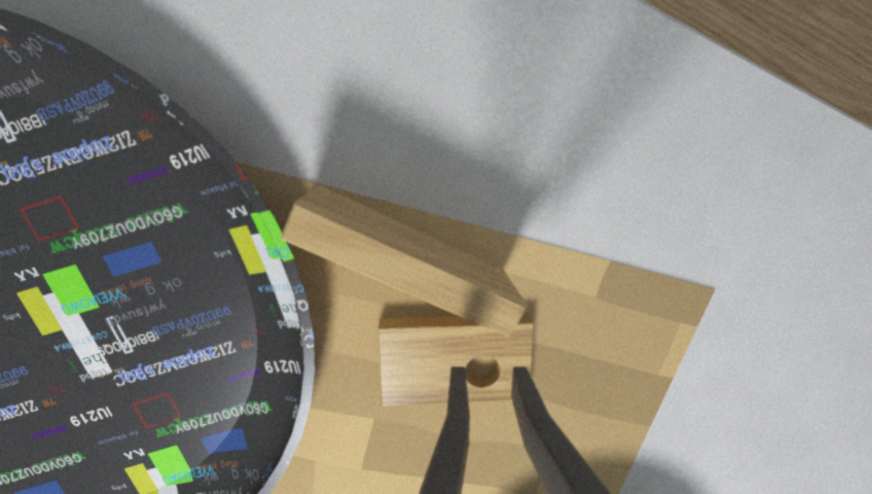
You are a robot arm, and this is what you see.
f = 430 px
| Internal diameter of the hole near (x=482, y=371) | 1.8 centimetres |
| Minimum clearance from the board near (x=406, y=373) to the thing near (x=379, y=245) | 1.1 centimetres |
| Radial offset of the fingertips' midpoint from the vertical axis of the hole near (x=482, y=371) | 2.7 centimetres |
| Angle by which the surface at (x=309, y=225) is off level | 0 degrees |
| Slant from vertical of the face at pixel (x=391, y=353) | 90 degrees |
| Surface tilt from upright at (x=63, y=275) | 90 degrees |
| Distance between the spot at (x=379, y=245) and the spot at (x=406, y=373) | 8.2 centimetres |
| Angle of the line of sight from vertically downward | 16 degrees |
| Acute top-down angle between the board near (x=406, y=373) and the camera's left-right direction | 1 degree |
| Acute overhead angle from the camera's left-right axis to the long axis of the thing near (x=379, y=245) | 26 degrees |
